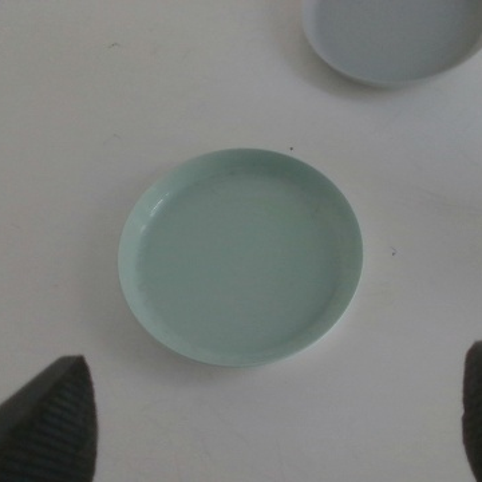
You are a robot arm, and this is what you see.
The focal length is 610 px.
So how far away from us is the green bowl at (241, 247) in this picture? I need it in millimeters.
488 mm

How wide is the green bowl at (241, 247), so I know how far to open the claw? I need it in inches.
7.2 in

